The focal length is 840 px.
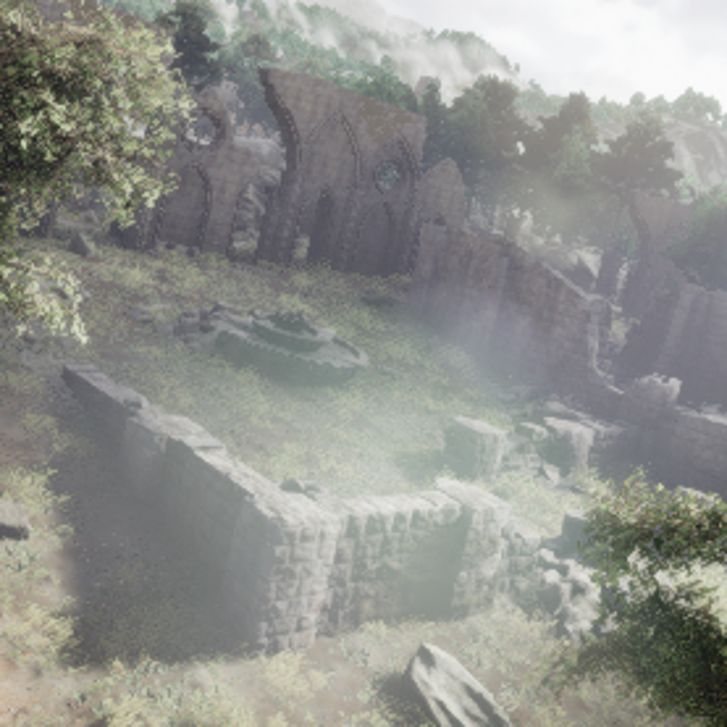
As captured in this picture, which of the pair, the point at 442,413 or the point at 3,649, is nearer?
the point at 3,649

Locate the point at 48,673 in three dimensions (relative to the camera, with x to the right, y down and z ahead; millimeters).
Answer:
(-4439, 4462, 14030)

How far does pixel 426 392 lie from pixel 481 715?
17.8 metres

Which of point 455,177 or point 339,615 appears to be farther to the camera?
point 455,177

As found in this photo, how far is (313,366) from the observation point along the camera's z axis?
1137 inches

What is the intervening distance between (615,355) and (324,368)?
21.3 metres

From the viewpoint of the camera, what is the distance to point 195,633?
51.6 ft

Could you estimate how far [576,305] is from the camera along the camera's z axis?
115 ft

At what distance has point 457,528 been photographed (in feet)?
60.4

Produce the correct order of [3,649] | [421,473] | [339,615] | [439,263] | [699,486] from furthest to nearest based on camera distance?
[439,263] → [699,486] → [421,473] → [339,615] → [3,649]

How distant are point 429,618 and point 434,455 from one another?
8544mm

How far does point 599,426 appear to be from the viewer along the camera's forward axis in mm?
29898

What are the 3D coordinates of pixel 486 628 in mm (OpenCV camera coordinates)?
(2771, 5612, 18493)

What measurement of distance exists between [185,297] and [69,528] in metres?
17.5

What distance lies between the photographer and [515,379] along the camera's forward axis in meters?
37.1

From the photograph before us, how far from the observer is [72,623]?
14.9 metres

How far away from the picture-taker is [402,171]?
4784cm

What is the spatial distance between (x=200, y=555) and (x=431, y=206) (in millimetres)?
35119

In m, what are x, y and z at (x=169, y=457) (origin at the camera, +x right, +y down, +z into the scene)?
(-3.90, 1.90, 19.15)

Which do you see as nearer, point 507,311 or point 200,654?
point 200,654

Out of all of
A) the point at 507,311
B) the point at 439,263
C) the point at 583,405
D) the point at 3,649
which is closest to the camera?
the point at 3,649

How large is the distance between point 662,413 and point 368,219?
2213cm

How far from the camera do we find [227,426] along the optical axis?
949 inches
